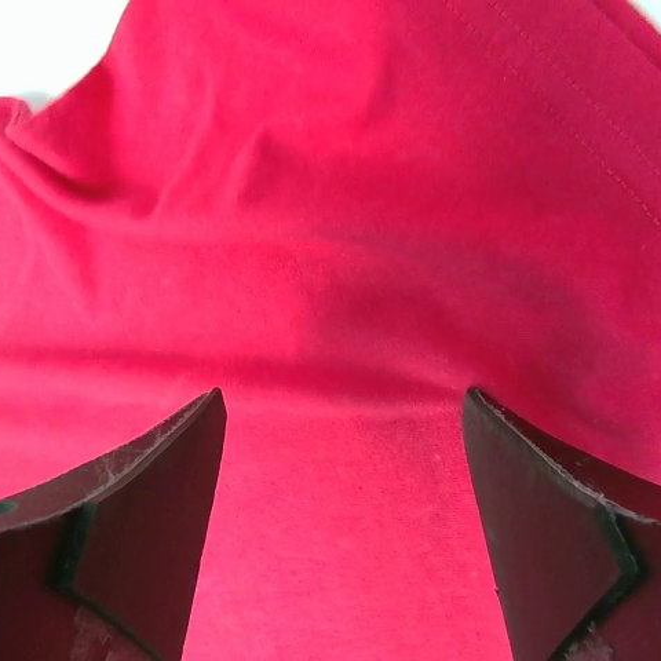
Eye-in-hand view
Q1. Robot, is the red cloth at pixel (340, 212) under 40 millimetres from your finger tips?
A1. no

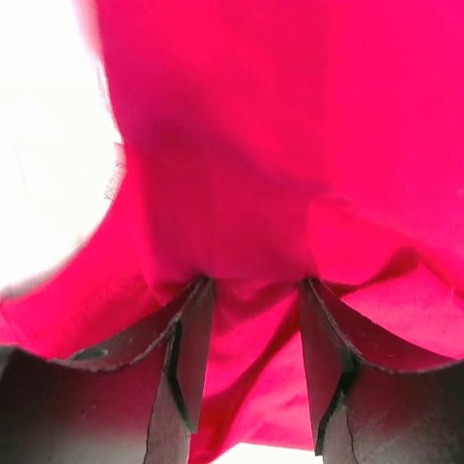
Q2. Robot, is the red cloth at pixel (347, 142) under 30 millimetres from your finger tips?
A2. no

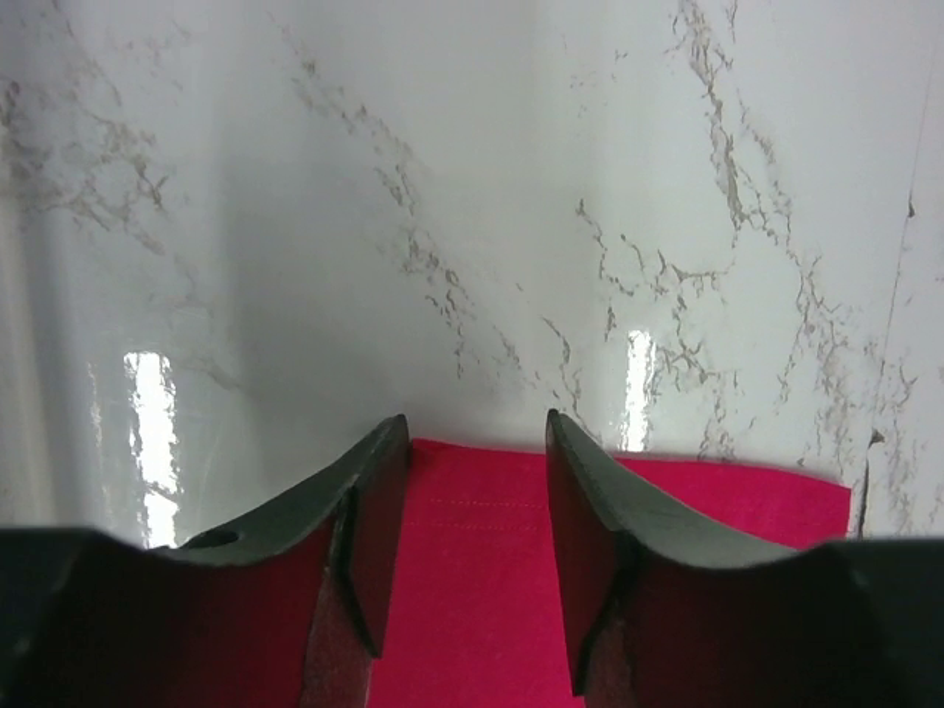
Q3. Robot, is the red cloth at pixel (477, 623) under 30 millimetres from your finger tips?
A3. no

